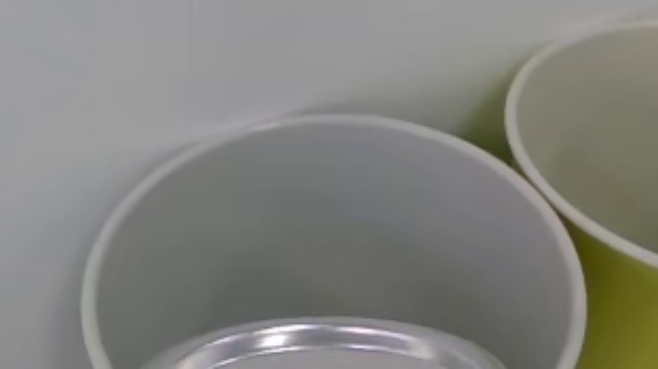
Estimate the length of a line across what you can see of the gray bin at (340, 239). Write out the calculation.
Real size ≈ 20.9 cm
Edges: (91, 252), (580, 272)
Size in the image = √((580 − 91)² + (272 − 252)²) = 489 px
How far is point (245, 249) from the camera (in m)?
0.440
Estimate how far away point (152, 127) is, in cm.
38.6
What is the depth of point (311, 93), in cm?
41.4
